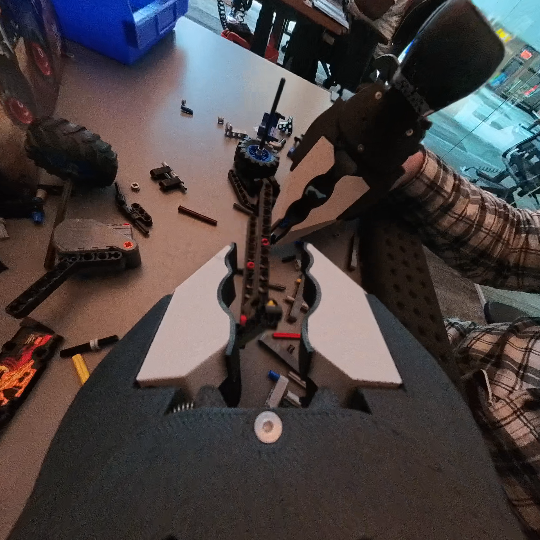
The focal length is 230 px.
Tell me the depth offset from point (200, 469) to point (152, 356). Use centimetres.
Along the depth axis, point (152, 356) lies beyond point (200, 469) by 2.5 cm.

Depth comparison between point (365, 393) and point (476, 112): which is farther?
Of the pair point (365, 393) and point (476, 112), the one farther out is point (476, 112).

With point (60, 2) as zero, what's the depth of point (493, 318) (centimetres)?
The additional distance from the camera to point (493, 318), beyond point (60, 2), is 21.8 cm.

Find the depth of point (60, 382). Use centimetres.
Point (60, 382) is at a depth of 14.0 cm.

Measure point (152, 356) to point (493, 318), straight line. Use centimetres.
The 3D distance between point (152, 356) and point (493, 318) comes to 65.5 cm.

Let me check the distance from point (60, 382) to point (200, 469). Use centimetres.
The distance of point (60, 382) from point (200, 469) is about 15.4 cm.

